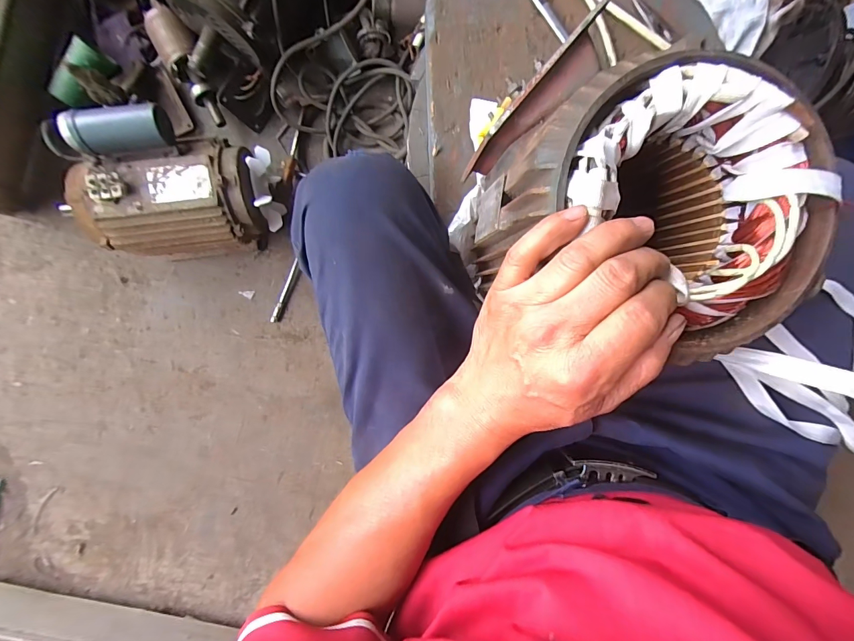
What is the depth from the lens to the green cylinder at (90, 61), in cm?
63.0
